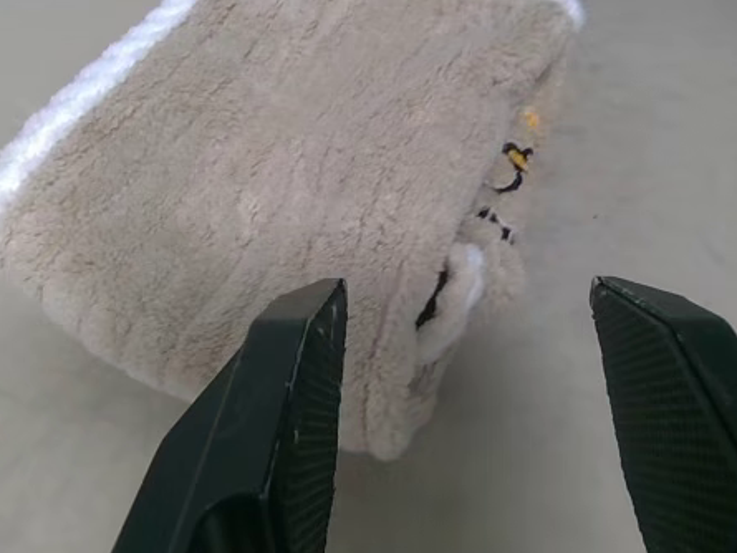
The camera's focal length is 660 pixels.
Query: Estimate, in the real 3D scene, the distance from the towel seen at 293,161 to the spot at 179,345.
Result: 0.049 metres
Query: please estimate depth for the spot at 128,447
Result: 0.151 metres
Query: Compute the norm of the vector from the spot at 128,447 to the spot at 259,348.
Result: 0.090 metres
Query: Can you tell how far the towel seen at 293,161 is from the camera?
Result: 0.156 metres
